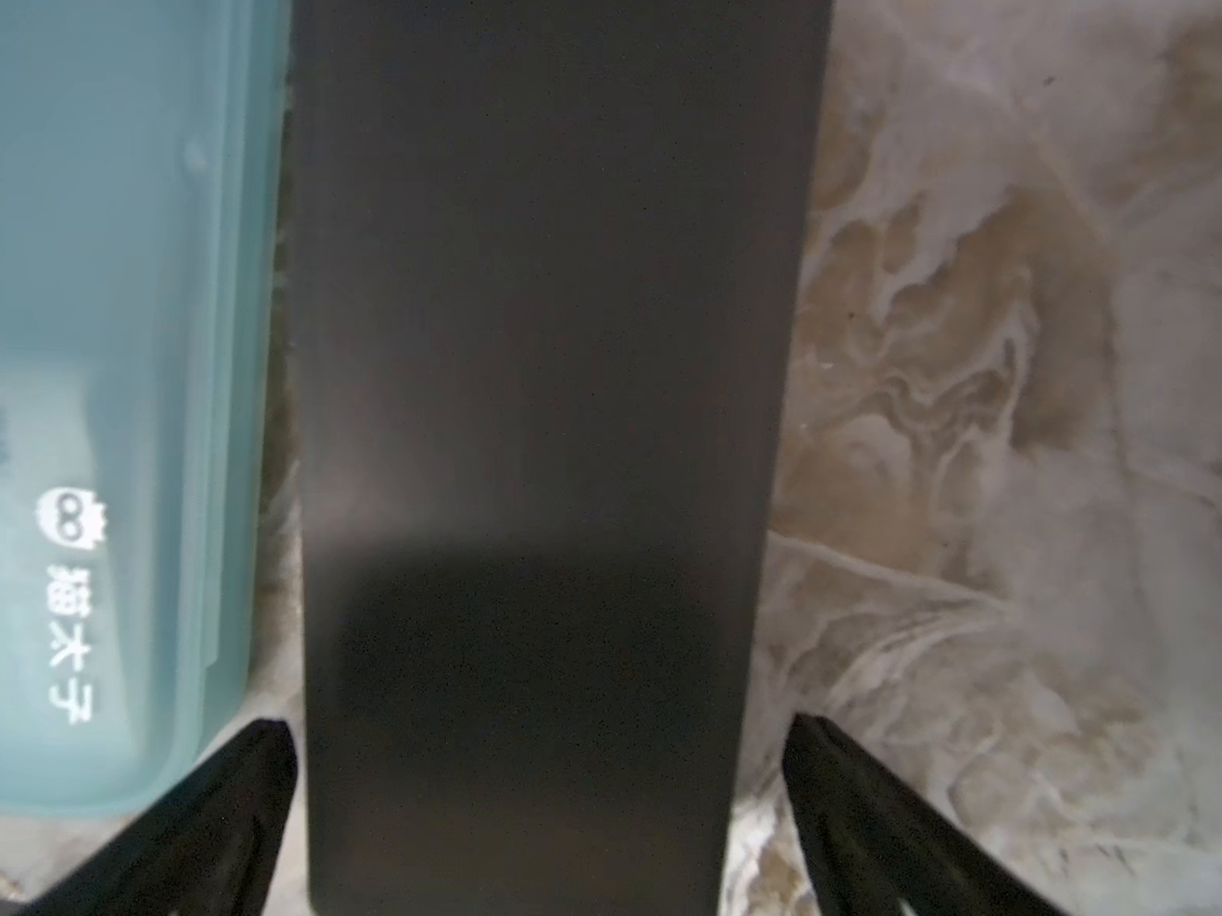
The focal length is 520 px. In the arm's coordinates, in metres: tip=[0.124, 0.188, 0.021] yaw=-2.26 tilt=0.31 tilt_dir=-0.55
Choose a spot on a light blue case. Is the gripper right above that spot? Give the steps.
Light blue case: at (43, 133)
Spot straight below the gripper: (546, 746)
Gap right in the picture ≈ -0.074 m
Gap up in the picture ≈ 0.095 m
Picture right, in the arm's axes = (cos(yaw), sin(yaw)) = (cos(-2.26), sin(-2.26)) = (-0.636, -0.772)
Picture up, in the arm's axes = (-sin(yaw), cos(yaw)) = (0.772, -0.636)
Move = gap right × picture right + gap up × picture up = -0.074 × (-0.636, -0.772) + 0.095 × (0.772, -0.636) = (0.120, -0.003) m
New position = tip + move = (0.124, 0.188) + (0.120, -0.003) = (0.244, 0.185) m
Distance to move = √(0.120² + (-0.003)²) = 0.120 m
Lined up (within 0.02 m)? 0.120 ≥ 0.02, so no
